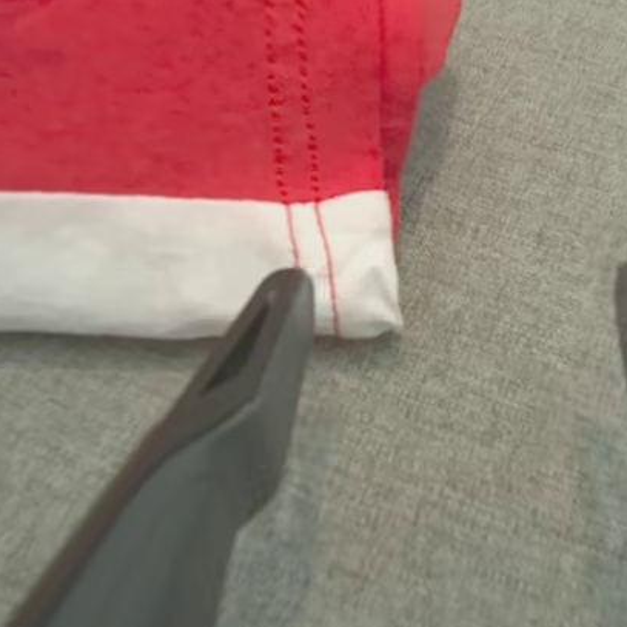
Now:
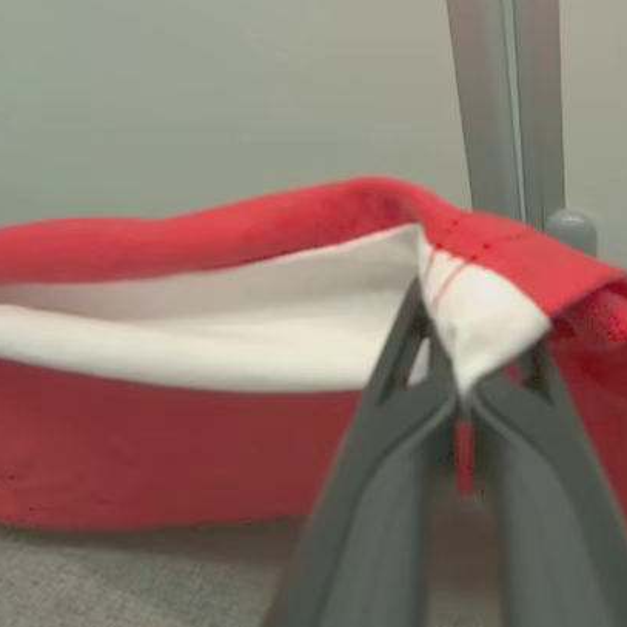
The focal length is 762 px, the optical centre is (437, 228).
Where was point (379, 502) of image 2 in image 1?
on the gripper
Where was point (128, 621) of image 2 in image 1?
out of view
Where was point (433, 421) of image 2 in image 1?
on the gripper
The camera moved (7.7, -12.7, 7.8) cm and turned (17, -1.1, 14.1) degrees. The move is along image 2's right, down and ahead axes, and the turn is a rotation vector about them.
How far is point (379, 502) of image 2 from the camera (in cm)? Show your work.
Same point in image 1: it moves with the camera, so can't triangulate
Depth by eye ~ 7.0 cm
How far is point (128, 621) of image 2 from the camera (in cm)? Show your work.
Same point in image 1: out of view, so can't triangulate
Depth by eye ~ 18.8 cm
